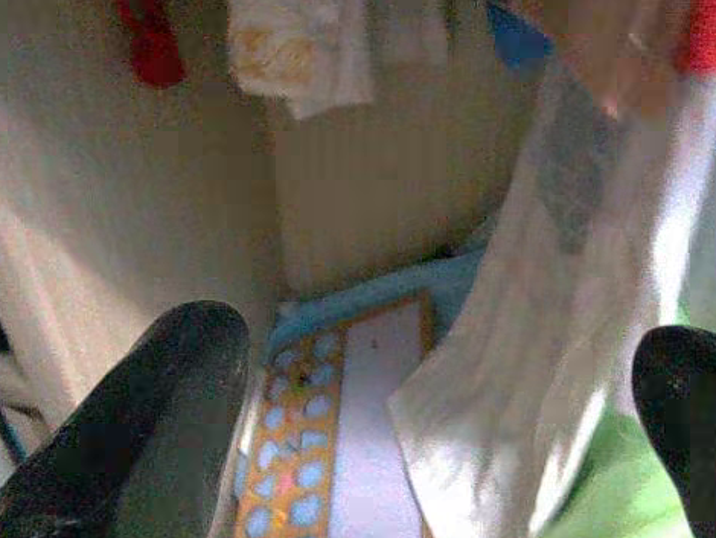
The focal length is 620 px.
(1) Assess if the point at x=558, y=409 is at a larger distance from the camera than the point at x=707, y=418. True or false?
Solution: True
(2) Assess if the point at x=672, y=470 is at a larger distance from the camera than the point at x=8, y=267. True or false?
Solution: False
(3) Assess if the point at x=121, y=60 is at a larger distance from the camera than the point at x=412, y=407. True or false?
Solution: False
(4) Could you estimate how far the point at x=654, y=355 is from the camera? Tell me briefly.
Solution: The camera is separated from the point at x=654, y=355 by 3.6 inches.
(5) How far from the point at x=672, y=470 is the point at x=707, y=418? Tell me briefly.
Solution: As the crow flies, the point at x=707, y=418 to the point at x=672, y=470 is 0.6 inches.
